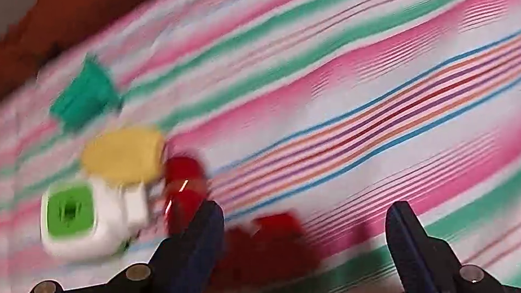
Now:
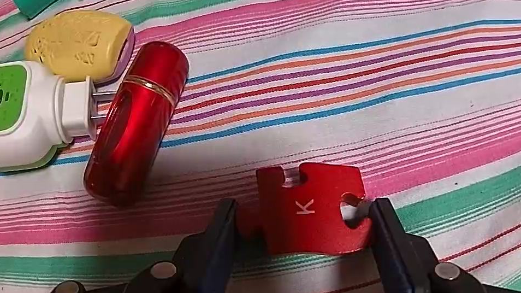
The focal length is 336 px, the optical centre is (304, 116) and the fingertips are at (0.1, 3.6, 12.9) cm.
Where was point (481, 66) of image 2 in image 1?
[455, 102]
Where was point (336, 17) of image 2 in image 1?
[328, 92]
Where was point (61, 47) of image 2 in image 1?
[113, 162]
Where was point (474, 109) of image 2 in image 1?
[452, 143]
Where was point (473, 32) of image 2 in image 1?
[445, 71]
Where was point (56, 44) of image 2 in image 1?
[108, 160]
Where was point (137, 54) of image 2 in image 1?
[175, 158]
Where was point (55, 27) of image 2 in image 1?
[104, 145]
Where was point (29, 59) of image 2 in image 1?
[87, 173]
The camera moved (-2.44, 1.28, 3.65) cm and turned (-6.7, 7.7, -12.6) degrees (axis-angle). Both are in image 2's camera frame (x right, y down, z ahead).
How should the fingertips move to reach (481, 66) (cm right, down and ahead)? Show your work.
Same point in image 1: (455, 102)
Lens distortion: too large to triangulate
Depth ≈ 15.1 cm
Right of the camera ≈ 9.0 cm
Down from the camera ≈ -2.5 cm
Offset = (right, down, depth) − fingertips = (9.0, -2.5, 15.1) − (0.1, 3.6, 12.9) = (8.9, -6.1, 2.2) cm
Between the fingers? no
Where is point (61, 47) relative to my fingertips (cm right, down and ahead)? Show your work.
Same point in image 1: (113, 162)
Lens distortion: too large to triangulate
Depth ≈ 13.8 cm
Right of the camera ≈ -12.5 cm
Down from the camera ≈ -3.5 cm
Offset = (right, down, depth) − fingertips = (-12.5, -3.5, 13.8) − (0.1, 3.6, 12.9) = (-12.6, -7.1, 0.9) cm
Between the fingers? no
